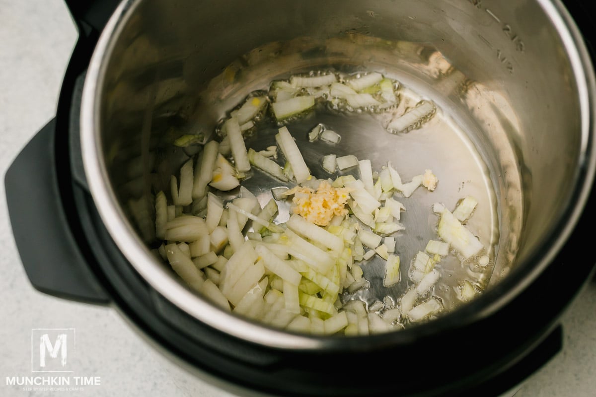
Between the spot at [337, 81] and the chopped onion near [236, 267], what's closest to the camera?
chopped onion near [236, 267]
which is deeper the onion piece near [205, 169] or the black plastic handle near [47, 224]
onion piece
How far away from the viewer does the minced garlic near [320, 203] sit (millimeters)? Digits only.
390
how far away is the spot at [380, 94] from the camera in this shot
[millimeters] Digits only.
449
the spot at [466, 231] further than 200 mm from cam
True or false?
True
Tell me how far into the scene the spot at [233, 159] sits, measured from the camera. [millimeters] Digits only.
425
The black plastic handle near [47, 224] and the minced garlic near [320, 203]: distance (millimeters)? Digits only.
159
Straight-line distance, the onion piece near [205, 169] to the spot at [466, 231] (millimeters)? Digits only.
169
